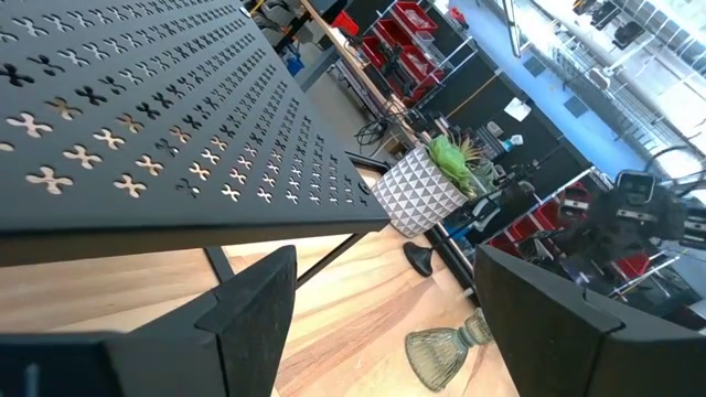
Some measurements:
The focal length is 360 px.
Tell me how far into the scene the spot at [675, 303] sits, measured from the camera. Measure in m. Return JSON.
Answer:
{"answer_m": 3.5}
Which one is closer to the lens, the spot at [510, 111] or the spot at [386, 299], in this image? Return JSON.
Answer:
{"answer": "spot at [386, 299]"}
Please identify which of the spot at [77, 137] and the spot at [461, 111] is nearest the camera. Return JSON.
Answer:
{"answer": "spot at [77, 137]"}
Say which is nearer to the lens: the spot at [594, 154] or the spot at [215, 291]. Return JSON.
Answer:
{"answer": "spot at [215, 291]"}
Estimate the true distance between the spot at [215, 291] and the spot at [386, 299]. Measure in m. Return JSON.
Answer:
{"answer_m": 0.4}
